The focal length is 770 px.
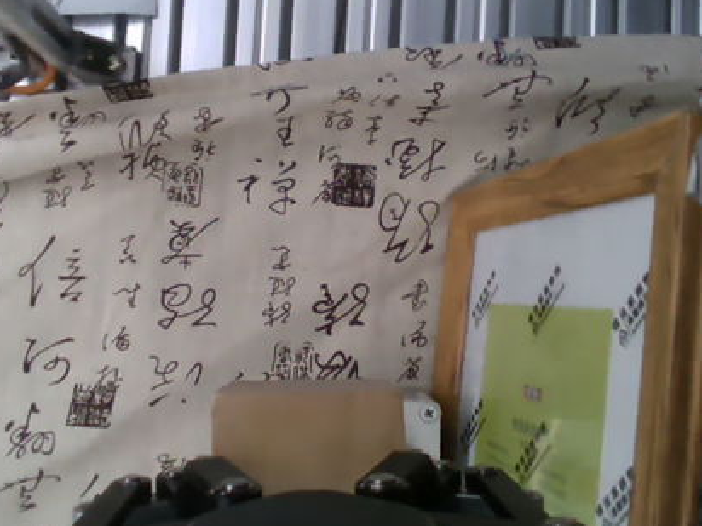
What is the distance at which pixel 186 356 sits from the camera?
0.529 metres

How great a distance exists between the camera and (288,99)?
0.527 m

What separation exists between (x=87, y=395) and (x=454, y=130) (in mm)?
315

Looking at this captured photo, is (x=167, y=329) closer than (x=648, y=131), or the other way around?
(x=648, y=131)

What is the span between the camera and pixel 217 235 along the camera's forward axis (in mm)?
539

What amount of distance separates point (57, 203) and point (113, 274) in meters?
0.065

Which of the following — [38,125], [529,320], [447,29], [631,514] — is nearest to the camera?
[631,514]

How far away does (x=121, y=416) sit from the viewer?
0.522 m

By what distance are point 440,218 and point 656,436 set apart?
0.892 feet

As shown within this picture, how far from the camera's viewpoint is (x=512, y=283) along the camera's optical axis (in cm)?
45.4

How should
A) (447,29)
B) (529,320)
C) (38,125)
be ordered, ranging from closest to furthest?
(529,320)
(38,125)
(447,29)

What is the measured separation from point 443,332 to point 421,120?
0.150 metres

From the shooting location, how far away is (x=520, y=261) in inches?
17.61

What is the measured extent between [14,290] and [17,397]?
7.4 centimetres

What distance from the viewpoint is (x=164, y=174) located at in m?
0.540

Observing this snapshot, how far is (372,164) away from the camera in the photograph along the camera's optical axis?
0.546 m

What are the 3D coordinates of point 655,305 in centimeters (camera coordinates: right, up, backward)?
(11.9, -1.7, -30.8)

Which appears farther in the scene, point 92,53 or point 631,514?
point 92,53

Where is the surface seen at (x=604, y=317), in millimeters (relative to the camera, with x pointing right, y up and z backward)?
(114, -25, -354)

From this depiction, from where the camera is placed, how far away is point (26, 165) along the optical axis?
0.513 meters

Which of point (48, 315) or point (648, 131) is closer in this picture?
point (648, 131)

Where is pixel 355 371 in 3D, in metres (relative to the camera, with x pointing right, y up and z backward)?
(0.003, -0.076, -0.540)

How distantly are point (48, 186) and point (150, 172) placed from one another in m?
0.072
